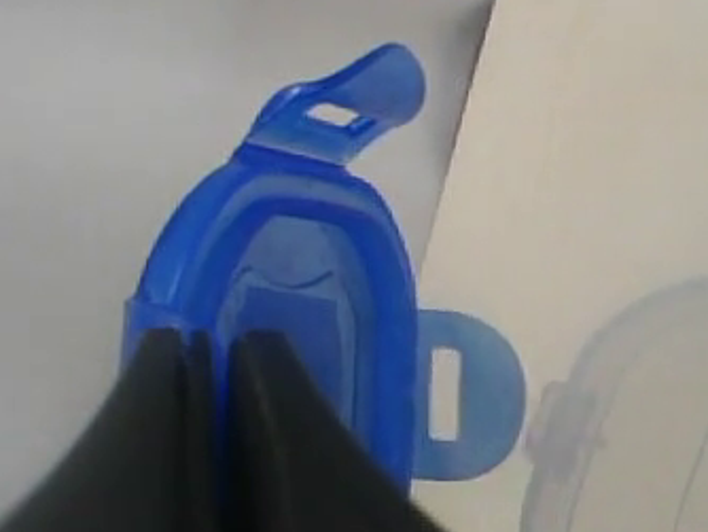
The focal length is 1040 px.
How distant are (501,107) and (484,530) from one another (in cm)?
17.3

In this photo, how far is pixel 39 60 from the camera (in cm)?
35.4

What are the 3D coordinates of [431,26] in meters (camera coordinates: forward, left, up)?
(0.457, -0.034, 0.105)

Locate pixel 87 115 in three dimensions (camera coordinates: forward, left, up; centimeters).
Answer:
(36.8, 9.6, 5.4)

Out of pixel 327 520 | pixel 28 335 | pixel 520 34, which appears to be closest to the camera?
pixel 327 520

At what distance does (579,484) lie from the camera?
398 millimetres

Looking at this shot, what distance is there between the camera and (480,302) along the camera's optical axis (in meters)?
0.45

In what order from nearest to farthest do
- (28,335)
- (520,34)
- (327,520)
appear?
(327,520), (28,335), (520,34)

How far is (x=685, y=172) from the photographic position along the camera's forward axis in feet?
1.24

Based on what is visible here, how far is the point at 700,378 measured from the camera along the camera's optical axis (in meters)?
0.37

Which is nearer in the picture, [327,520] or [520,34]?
[327,520]

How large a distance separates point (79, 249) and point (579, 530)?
20.6cm

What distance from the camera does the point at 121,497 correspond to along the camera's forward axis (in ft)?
0.27

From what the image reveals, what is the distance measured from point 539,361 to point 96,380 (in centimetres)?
17.0

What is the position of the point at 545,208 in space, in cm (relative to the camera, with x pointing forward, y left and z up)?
(43.0, -7.6, 2.3)

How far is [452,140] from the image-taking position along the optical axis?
1.555 ft

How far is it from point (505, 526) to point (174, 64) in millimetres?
216

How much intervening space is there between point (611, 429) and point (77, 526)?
13.25 inches

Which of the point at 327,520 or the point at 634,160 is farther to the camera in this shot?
the point at 634,160

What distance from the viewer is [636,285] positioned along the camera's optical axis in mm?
393

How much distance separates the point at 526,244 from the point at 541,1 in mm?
102

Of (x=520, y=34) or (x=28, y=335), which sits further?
(x=520, y=34)

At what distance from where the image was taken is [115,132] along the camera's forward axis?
375mm
